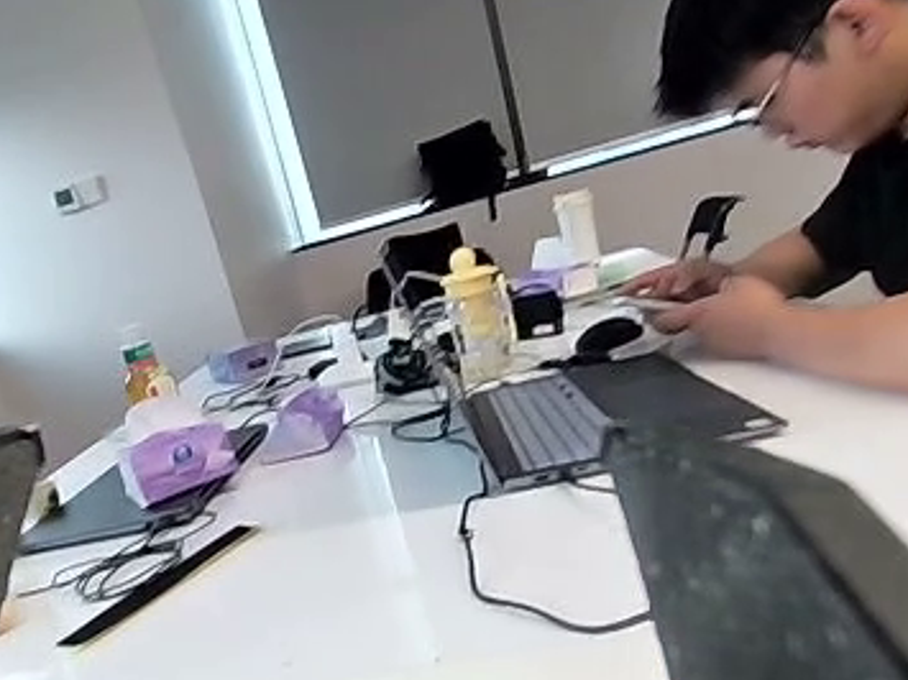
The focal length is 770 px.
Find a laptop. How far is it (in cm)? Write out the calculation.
Position in the image: (535, 425)
Edges: (471, 431), (757, 406)
Size in pixels = √((757 - 471)² + (431 - 406)²) = 287 px
Physical size ≈ 27.3 cm
Depth = focal length × physical size / size in pixels = 770 × 27.3 / 287 = 73.2 cm
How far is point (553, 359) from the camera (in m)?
1.068
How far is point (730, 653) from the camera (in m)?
0.075
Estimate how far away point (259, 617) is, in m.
0.585
